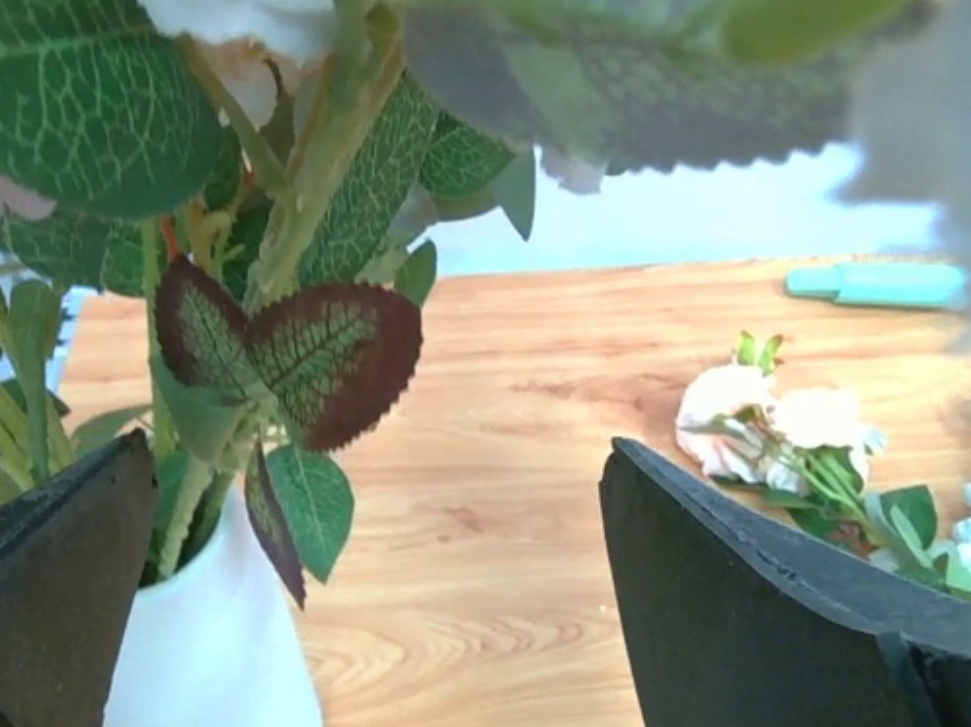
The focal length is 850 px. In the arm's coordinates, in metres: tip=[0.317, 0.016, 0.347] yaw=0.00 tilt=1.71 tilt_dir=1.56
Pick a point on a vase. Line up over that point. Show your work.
Vase: at (213, 706)
Going straight down, the gripper lands: below the image
Offset right in the image ≈ -0.072 m
Offset up in the image ≈ 0.047 m
Image right, in the arm's axes = (cos(yaw), sin(yaw)) = (cos(0.00), sin(0.00)) = (1.000, 0.000)
Image up, in the arm's axes = (-sin(yaw), cos(yaw)) = (0.000, 1.000)
Move = offset right * image right + offset up * image up = -0.072 * (1.000, 0.000) + 0.047 * (0.000, 1.000) = (-0.072, 0.047) m
New position = tip + move = (0.317, 0.016) + (-0.072, 0.047) = (0.245, 0.063) m
Distance to move = sqrt((-0.072)^2 + 0.047^2) = 0.086 m
Lined up before the move (within 0.02 m)? 0.086 >= 0.02, so no
